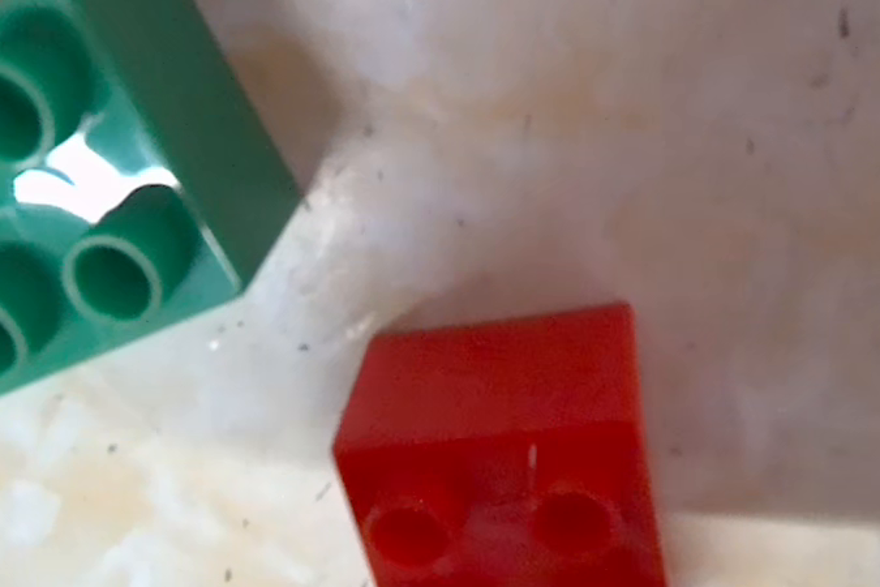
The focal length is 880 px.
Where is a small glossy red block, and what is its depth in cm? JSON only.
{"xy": [493, 428], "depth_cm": 8.6}
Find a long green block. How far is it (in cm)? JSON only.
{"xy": [41, 189], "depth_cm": 8.1}
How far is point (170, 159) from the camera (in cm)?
7.8
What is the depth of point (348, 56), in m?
0.09
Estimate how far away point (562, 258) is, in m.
0.10
